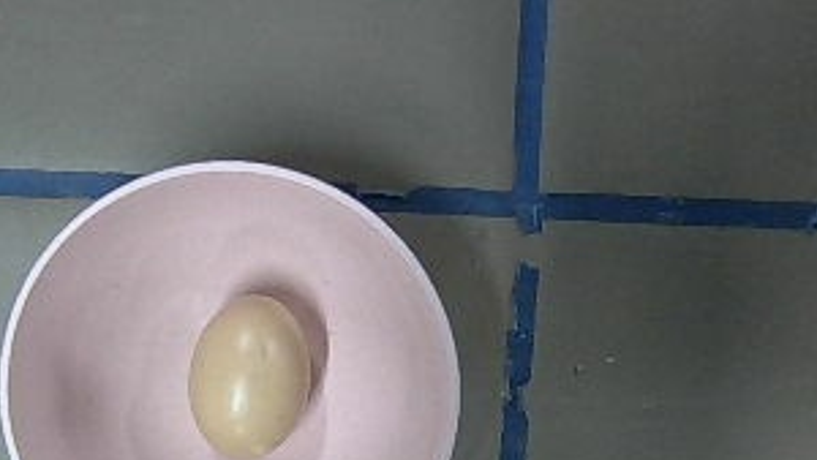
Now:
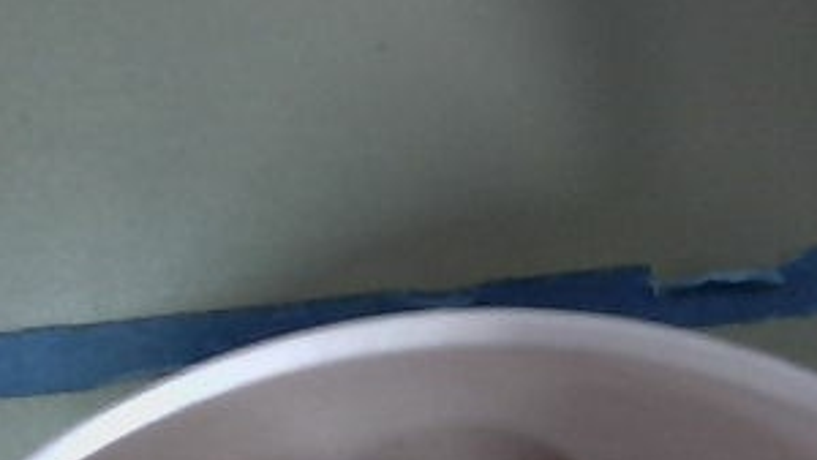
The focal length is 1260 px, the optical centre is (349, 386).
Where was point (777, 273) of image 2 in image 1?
[404, 194]
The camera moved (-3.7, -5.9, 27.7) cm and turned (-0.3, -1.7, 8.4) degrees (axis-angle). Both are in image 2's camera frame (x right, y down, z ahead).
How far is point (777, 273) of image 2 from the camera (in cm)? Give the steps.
Match in image 1: (404, 194)
Lens distortion: small
Without the rotation = (404, 194) rotated by (0.3, 1.7, -8.4) degrees = (412, 178)
Disparity in x = 412 − 777 = -365 px
Pixels from centre = 412 − 349 = 63 px
Depth = (focal length × move right − pixels from centre × move ahead) / disparity = (1260 × (-3.7) − 63 × 27.7) / (-365) = (-4662 − 1745.1) / (-365) = -6407.1 / (-365) = 17.6 cm
